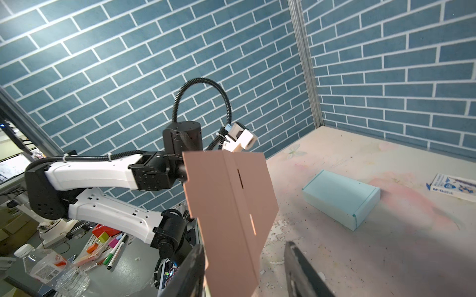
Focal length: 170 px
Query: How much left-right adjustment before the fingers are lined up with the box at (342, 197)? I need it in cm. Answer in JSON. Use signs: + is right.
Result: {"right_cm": 26}
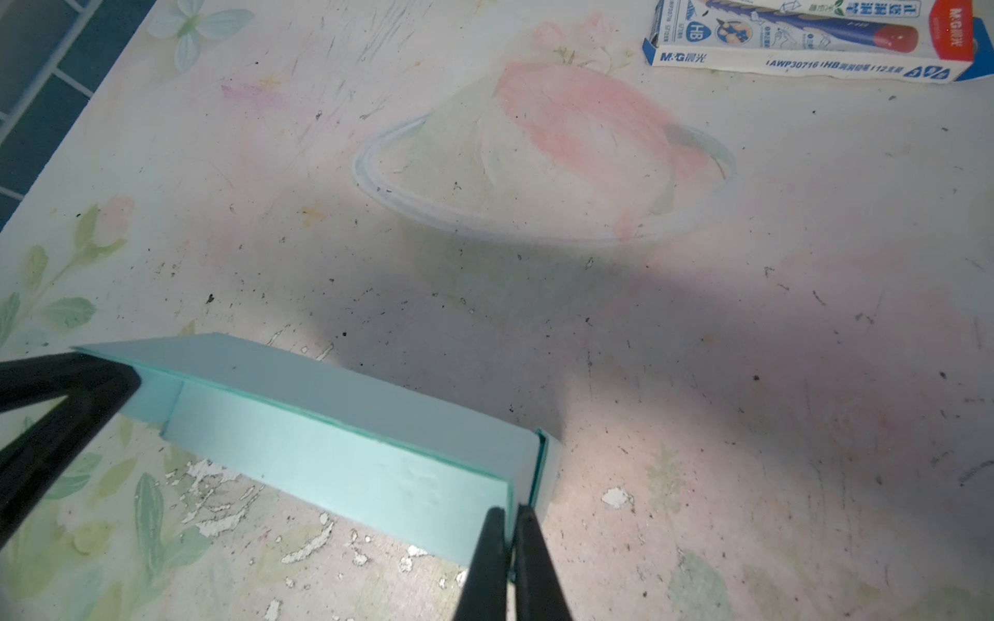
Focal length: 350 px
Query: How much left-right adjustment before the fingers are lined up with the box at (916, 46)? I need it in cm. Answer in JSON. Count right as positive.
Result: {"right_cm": 26}
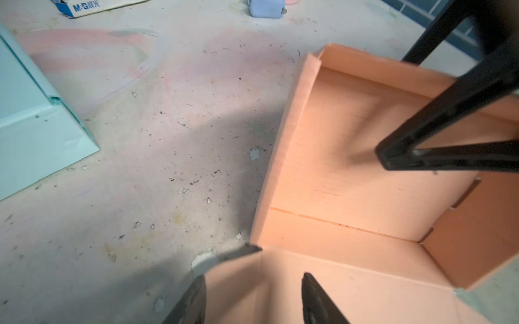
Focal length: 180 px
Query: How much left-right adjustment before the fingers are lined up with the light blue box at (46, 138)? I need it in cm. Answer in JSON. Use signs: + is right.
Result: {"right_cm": -14}
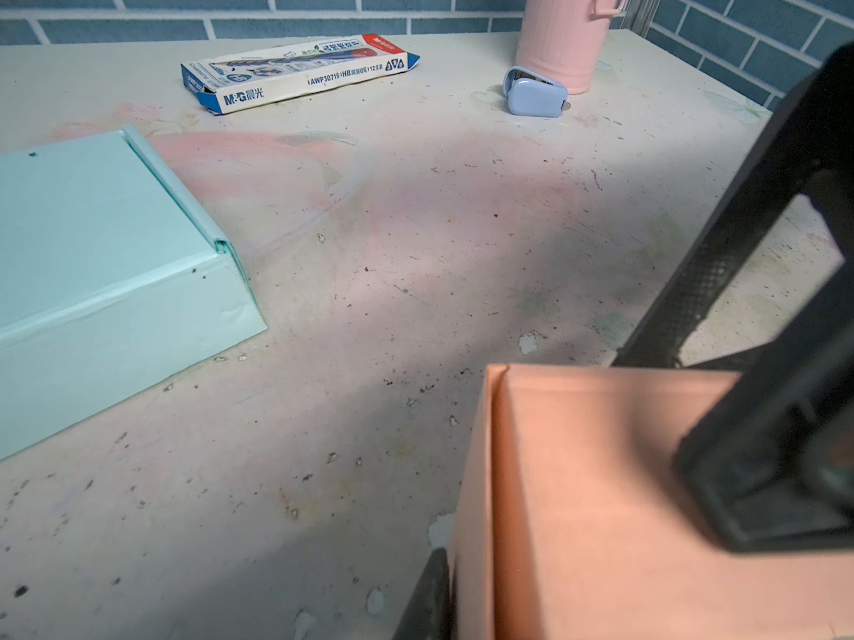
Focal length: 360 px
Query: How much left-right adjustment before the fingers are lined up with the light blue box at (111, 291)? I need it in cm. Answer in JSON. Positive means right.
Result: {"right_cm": -13}
